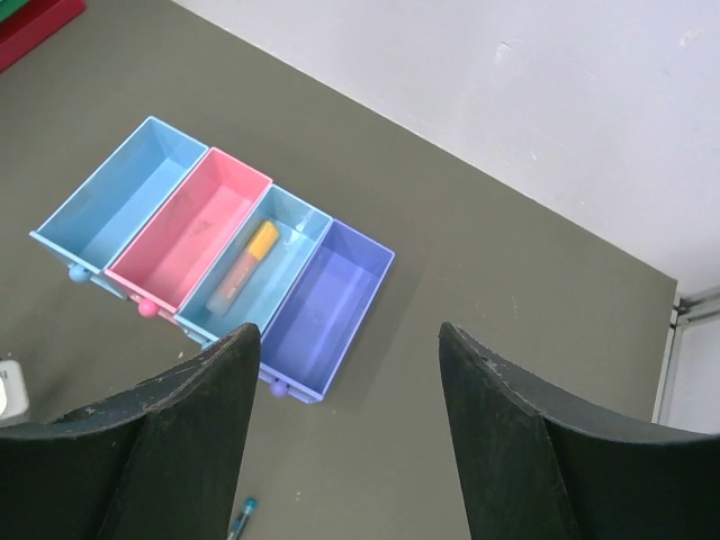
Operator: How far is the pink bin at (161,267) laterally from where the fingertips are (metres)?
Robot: Left by 0.210 m.
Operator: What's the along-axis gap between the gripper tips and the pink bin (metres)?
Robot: 0.231 m.
